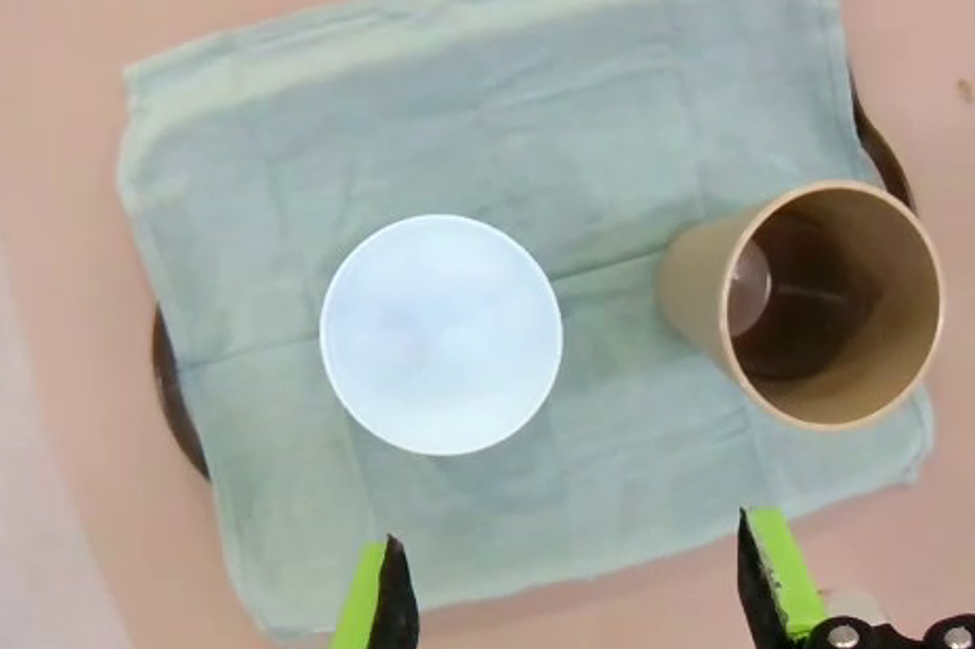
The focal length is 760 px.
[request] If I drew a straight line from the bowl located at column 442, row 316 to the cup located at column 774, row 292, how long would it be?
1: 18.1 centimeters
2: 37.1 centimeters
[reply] 1
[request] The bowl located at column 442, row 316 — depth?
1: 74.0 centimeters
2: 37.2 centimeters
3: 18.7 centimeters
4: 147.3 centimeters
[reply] 2
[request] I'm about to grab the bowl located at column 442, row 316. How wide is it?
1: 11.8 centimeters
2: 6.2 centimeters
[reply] 1
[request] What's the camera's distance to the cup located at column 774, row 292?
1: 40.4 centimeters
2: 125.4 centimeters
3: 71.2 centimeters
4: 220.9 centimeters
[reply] 1
